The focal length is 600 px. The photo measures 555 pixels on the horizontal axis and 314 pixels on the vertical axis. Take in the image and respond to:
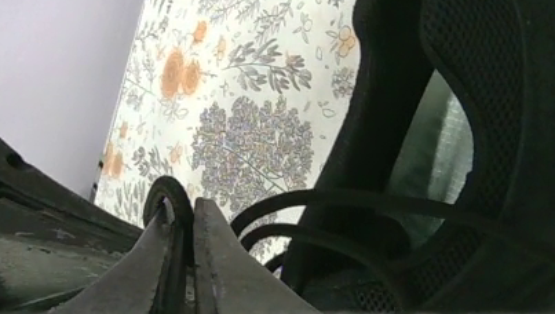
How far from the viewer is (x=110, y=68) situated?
71.7 cm

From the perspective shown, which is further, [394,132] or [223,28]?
[223,28]

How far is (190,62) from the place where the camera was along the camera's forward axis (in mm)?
498

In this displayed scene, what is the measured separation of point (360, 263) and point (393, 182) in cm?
5.3

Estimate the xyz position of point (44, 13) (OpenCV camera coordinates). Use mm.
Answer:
(-268, -166, 652)

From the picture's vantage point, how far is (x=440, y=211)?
6.28 inches

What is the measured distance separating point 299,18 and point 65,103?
430 millimetres

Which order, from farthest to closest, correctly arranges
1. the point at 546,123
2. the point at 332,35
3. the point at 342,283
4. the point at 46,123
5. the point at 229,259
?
the point at 46,123 > the point at 332,35 > the point at 342,283 > the point at 546,123 > the point at 229,259

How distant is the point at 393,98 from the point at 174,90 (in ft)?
1.152

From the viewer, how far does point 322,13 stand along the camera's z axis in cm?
35.8

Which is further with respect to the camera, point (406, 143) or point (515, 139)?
point (406, 143)

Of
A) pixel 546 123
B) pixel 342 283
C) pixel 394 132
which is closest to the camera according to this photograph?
pixel 546 123

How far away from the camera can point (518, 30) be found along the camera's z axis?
0.144m

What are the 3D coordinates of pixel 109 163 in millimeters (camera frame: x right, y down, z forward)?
(-186, 7, 640)

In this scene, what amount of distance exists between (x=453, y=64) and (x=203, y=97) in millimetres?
346

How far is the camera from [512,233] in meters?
0.153

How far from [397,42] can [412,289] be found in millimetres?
67

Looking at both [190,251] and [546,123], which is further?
[546,123]

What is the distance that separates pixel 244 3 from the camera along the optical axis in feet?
1.433

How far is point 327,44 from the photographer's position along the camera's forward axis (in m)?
0.351

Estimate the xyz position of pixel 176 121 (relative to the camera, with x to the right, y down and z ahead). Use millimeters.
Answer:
(-88, -30, 507)

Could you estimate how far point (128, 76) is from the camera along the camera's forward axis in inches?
24.36

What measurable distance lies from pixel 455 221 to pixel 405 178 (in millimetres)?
65
